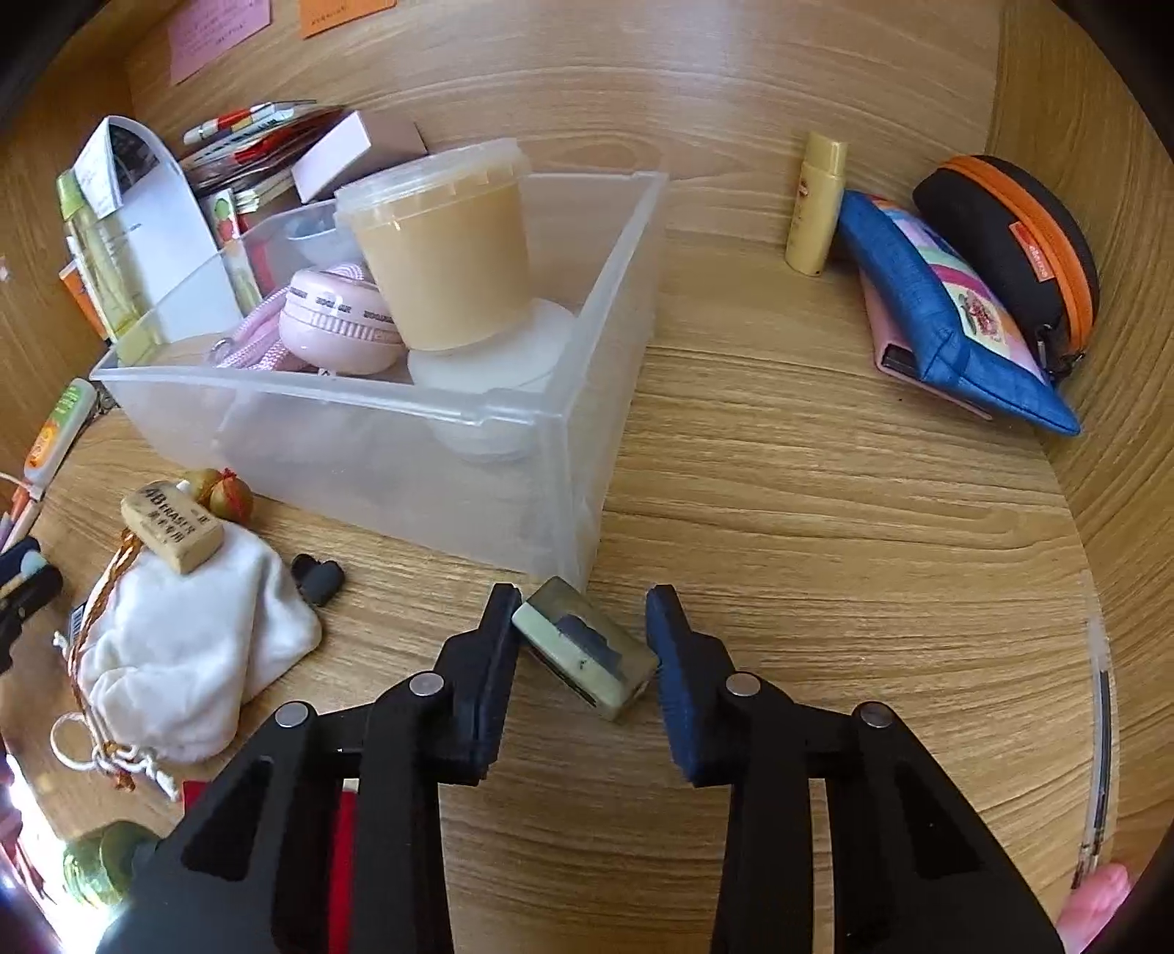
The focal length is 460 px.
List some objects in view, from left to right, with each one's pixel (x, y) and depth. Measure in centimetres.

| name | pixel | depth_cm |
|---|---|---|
| small black plastic object | [318, 583] | 12.8 |
| white box | [365, 142] | 19.8 |
| plastic tub with lid | [442, 236] | 11.3 |
| clear plastic bin | [516, 480] | 8.8 |
| yellow bottle | [821, 185] | 20.3 |

